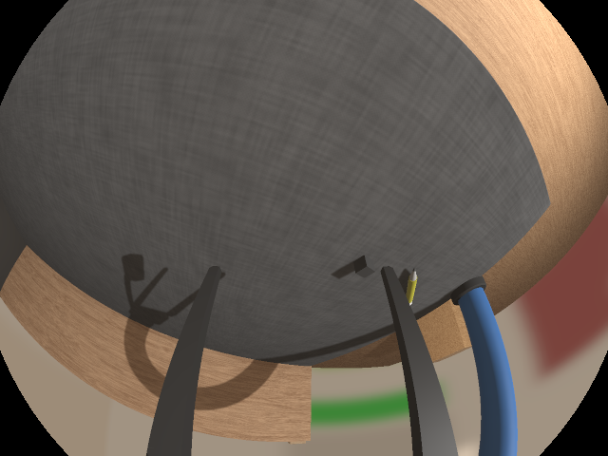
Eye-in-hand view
**Question:** The spot at (479, 95) and the block at (364, 266): distance? (in cm) Answer in JSON.
**Answer:** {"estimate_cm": 23.4}

**Question:** Range to the marker at (411, 286)? (in cm) Answer in JSON.
**Answer:** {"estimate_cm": 28.7}

**Question:** how far away is the block at (364, 266) from the camera in this shot
(in cm) Answer in JSON.
**Answer:** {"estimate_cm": 24.4}

**Question:** Which has the larger distance to the camera, the spot at (484, 313) or the spot at (479, 95)? Answer in JSON.
**Answer:** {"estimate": "spot at (484, 313)"}

